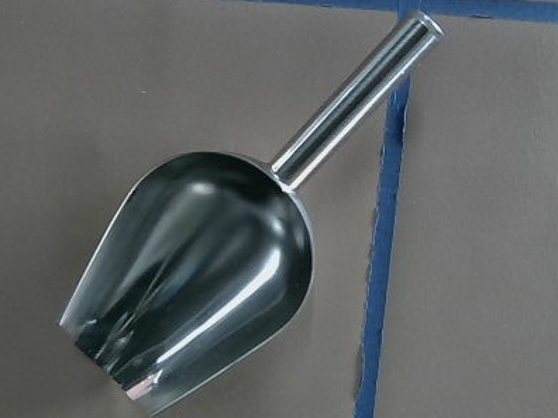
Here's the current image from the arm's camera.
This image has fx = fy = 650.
farther from camera: pixel (209, 169) or pixel (27, 244)?
Answer: pixel (27, 244)
Please estimate how far pixel (148, 4) lies from pixel (147, 286). Measure in cm.
Answer: 14.8
Distance from camera to pixel (148, 4): does it exceed 20 centimetres? Answer yes or no.
Answer: Yes.
How far away does pixel (147, 286) sit from the point where this was shot, in cm?
Answer: 32.1
What is the Euclidean distance between pixel (27, 244) and pixel (42, 144), in cm?
Answer: 5.5
How far from the camera would you say pixel (42, 144) is, in cm?
Answer: 35.2
